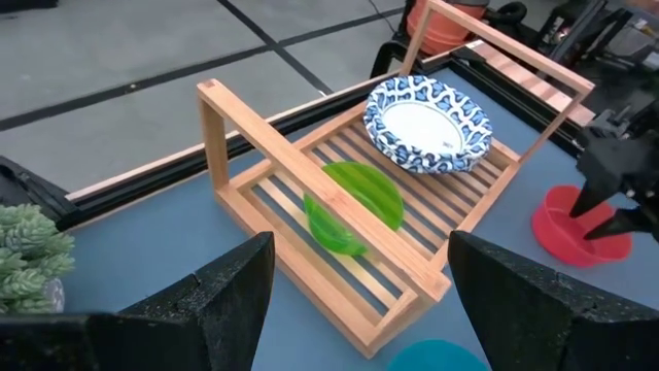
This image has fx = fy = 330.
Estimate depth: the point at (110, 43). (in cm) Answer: 207.9cm
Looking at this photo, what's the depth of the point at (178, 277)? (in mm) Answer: 347mm
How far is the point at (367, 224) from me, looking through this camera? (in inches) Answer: 9.2in
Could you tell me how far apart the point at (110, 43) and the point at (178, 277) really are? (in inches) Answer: 92.6in
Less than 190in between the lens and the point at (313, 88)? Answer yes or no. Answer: Yes
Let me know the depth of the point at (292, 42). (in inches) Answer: 100.6in
